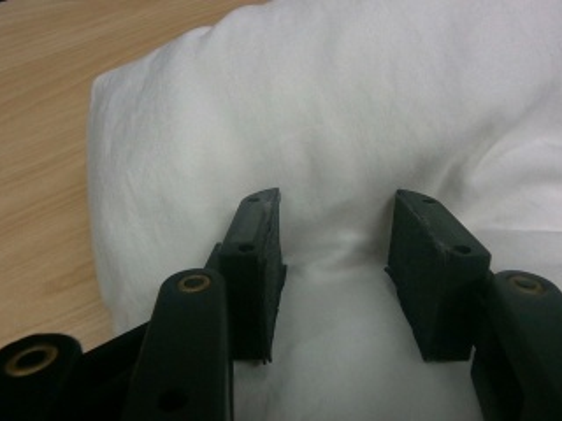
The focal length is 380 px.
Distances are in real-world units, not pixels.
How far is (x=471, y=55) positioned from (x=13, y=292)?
179 millimetres

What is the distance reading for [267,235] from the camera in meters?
0.09

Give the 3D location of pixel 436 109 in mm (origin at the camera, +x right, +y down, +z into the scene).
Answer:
(40, -26, 97)

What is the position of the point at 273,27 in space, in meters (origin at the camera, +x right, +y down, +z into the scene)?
(-0.002, -0.052, 0.108)

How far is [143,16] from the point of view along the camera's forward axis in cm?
26.4

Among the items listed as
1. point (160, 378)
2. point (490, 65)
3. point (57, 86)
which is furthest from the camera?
point (57, 86)

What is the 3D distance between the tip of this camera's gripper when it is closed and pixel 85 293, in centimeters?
10.1

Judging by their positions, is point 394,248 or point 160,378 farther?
point 394,248

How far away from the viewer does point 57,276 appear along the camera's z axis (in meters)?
0.15

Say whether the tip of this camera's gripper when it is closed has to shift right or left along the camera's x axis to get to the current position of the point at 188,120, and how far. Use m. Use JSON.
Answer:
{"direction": "left", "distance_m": 0.040}

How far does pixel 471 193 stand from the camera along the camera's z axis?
0.11 meters

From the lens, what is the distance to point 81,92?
221 mm

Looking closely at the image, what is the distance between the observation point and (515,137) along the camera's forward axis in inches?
3.94

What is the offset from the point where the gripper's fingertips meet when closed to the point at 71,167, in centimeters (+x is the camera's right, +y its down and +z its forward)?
(-11.6, -2.8, 7.5)

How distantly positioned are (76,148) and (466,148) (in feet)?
0.59

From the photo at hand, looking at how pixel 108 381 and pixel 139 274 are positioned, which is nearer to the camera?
pixel 108 381

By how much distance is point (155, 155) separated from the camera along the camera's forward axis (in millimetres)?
102

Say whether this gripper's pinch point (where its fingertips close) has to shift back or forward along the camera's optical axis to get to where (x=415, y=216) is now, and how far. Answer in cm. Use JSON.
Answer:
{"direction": "back", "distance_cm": 2.8}

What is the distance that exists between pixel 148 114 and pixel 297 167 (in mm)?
44

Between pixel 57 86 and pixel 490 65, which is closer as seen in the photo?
pixel 490 65

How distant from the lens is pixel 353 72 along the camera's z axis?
0.10 meters

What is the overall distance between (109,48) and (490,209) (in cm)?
24.0

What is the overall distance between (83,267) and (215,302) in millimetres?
114

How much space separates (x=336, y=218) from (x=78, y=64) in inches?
8.29

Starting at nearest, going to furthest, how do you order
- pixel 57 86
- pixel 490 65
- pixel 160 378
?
pixel 160 378
pixel 490 65
pixel 57 86

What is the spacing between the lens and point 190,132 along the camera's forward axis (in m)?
0.10

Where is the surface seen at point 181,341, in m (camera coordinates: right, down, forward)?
(-0.014, 0.019, 0.057)
